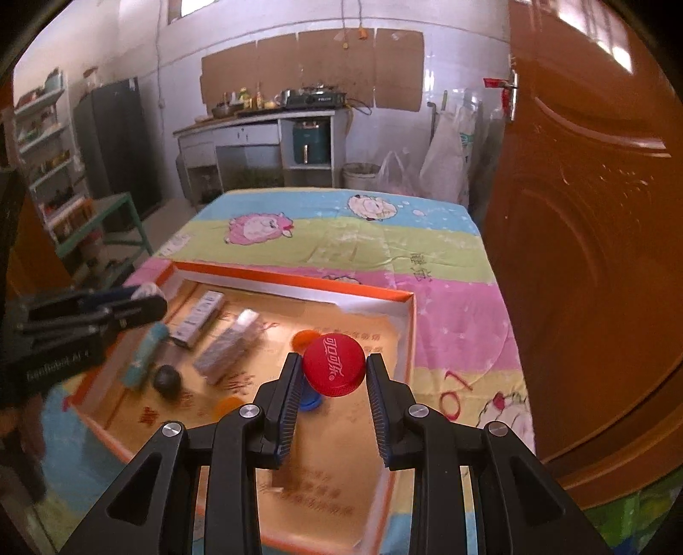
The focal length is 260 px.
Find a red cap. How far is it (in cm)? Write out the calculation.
Location: (335, 359)
Edges: (334, 333), (334, 396)
Size in pixels = 396 - 333 = 63 px
Actual size ~ 3.0 cm
Depth = focal length * actual size / size in pixels = 260 * 3.0 / 63 = 12.4 cm
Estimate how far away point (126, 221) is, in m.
1.86
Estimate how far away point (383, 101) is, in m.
1.50
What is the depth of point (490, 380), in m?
0.21
